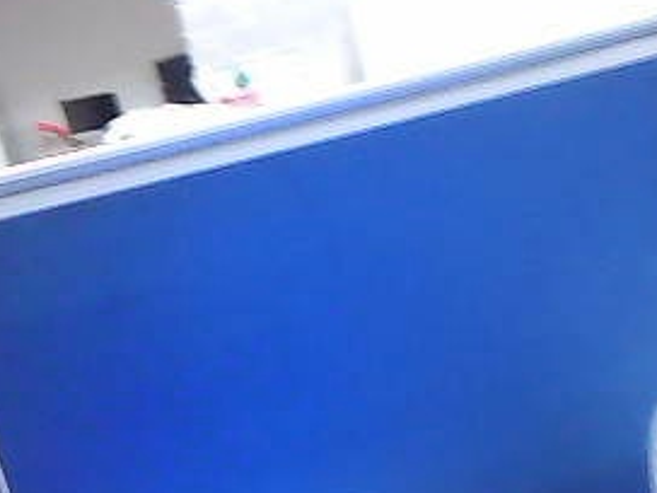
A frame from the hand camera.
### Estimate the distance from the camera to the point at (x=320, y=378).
552mm

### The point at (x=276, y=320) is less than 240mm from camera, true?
no

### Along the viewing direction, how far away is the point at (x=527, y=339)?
557mm

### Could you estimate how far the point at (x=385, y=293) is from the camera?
549mm

